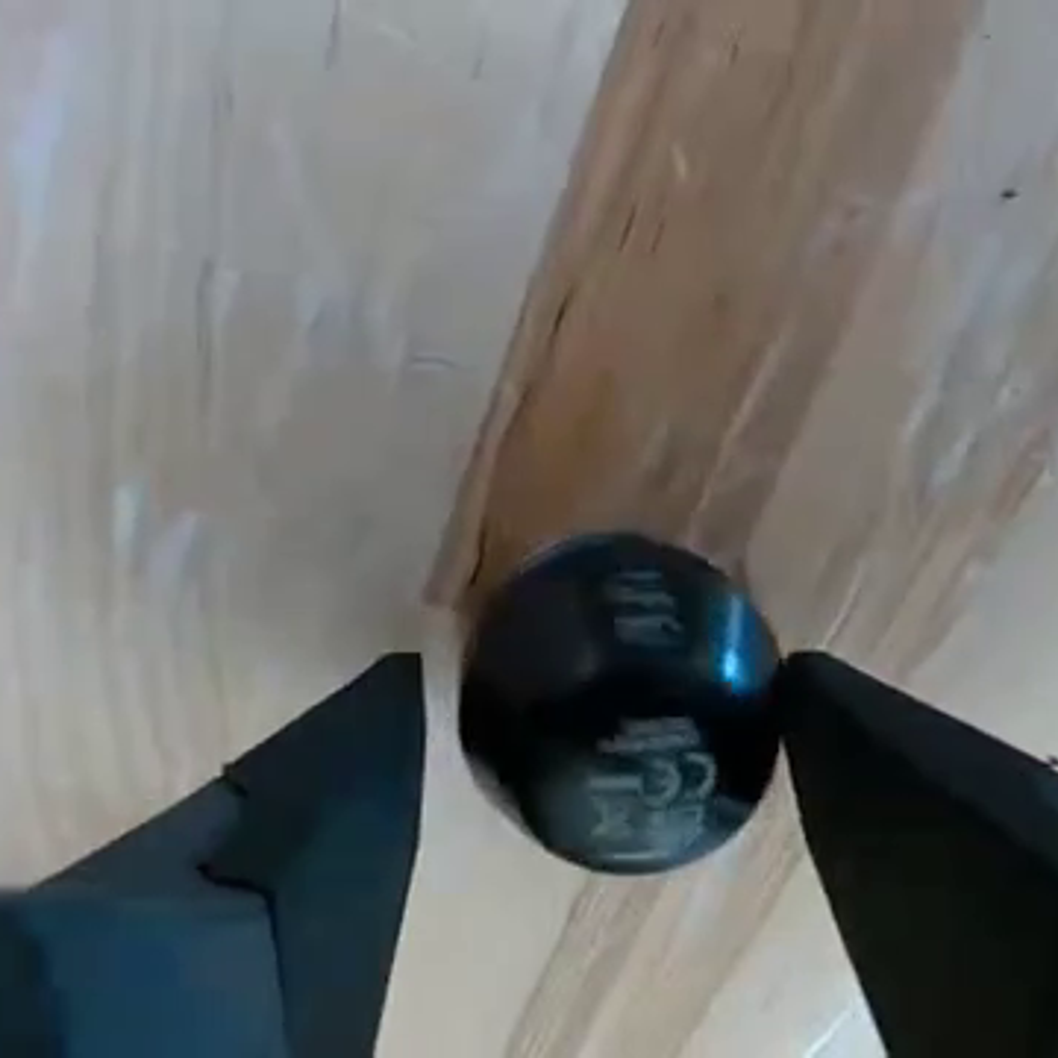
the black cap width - 0.032 metres
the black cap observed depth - 0.092 metres
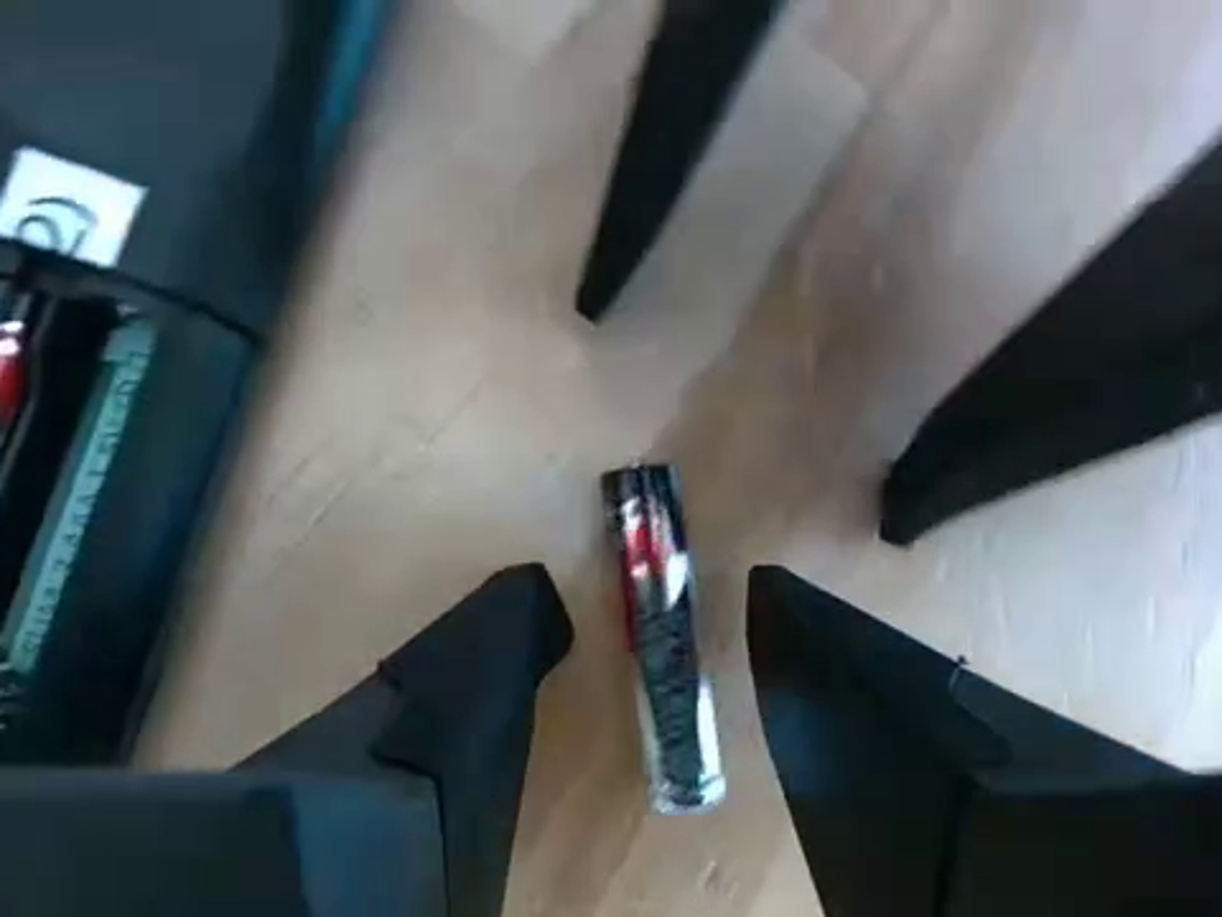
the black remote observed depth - 0.080 metres
